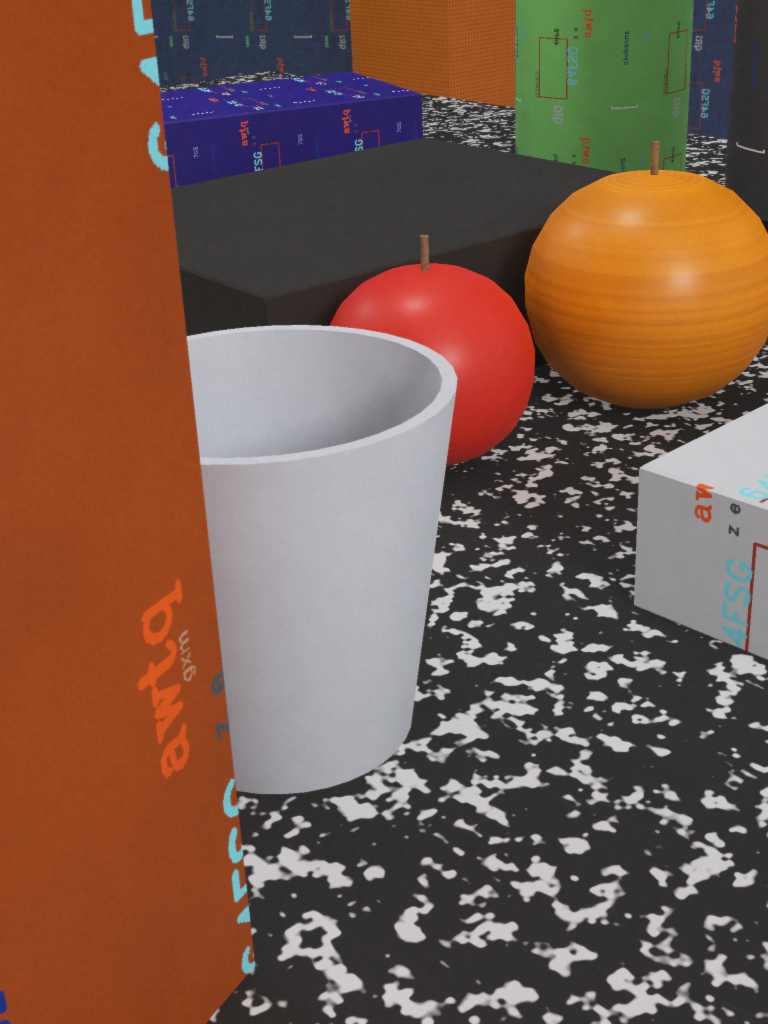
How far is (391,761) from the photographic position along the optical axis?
11.55 inches

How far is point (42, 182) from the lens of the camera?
0.162 m

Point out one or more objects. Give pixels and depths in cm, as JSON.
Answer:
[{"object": "cup", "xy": [319, 539], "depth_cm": 25.2}]

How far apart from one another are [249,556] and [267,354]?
72 mm

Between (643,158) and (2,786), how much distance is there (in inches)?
23.47

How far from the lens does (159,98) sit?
0.177 m

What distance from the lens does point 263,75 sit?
1.204m

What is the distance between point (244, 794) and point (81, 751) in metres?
0.103

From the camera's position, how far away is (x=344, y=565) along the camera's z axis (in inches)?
10.13

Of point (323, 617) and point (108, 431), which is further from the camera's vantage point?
point (323, 617)

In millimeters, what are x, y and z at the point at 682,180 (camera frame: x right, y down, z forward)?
(94, -104, 439)

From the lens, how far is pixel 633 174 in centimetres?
44.6

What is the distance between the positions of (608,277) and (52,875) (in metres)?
0.290

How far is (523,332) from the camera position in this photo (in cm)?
40.8

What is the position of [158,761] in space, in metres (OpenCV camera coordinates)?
(-0.033, 0.036, 0.203)

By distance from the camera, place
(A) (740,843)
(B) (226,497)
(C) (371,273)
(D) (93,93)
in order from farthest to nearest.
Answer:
(C) (371,273), (A) (740,843), (B) (226,497), (D) (93,93)

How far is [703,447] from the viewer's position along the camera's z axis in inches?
13.33

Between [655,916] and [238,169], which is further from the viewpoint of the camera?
[238,169]
